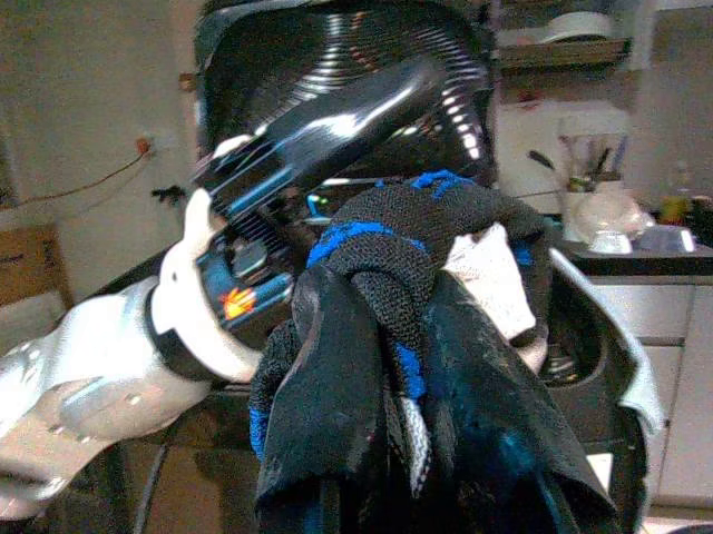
### Could you tell me how far apart the spot at 65,394 and the spot at 75,465 really are? In centimeters, please. No need to be exact. Leave out the unit.
5

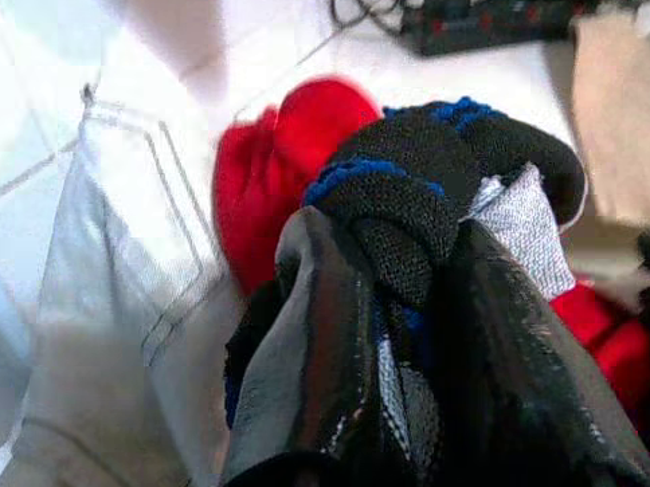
### Could you tell me how far apart the spot at 61,152 and the spot at 435,454 really are? In centimeters, please. No need to be exact. Leave out the unit.
27

